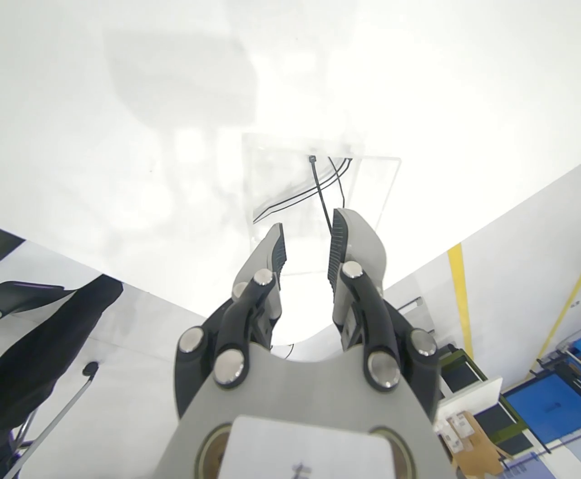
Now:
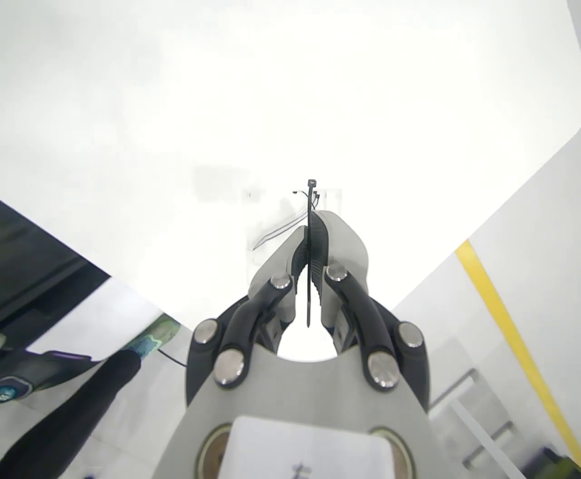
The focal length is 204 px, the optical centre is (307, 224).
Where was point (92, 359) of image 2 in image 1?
[65, 288]
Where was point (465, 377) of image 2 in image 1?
[412, 302]
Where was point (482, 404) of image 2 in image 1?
[418, 319]
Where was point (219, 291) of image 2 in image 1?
[208, 269]
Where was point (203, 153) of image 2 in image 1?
[166, 57]
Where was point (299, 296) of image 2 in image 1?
[305, 274]
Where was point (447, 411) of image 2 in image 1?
hidden
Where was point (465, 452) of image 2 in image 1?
hidden
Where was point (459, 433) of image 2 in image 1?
hidden
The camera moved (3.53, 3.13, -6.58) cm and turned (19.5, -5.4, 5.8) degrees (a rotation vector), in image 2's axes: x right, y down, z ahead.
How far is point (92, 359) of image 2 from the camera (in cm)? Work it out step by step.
Match in image 1: (65, 288)
Lens distortion: small
Corrected for the turn = (65, 288) rotated by (-19.5, 5.4, -5.8) degrees = (77, 392)
Parallax in y = 392 - 359 = 33 px
Pixels from centre = 392 - 224 = 168 px
Depth = (focal length * move down - pixels from centre * move ahead) / parallax = (204 * 3.13 - 168 * (-6.58)) / 33 = (638.52 - (-1105.44)) / 33 = 1743.96 / 33 = 52.8 cm
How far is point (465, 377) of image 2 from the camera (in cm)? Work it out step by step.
Match in image 1: (412, 302)
Lens distortion: small
Corrected for the turn = (412, 302) rotated by (-19.5, 5.4, -5.8) degrees = (479, 390)
Parallax in x = 479 - 465 = 14 px
Pixels from centre = 479 - 307 = 172 px
Depth = (focal length * move right - pixels from centre * move ahead) / parallax = (204 * 3.53 - 172 * (-6.58)) / 14 = (720.12 - (-1131.76)) / 14 = 1851.88 / 14 = 132.3 cm
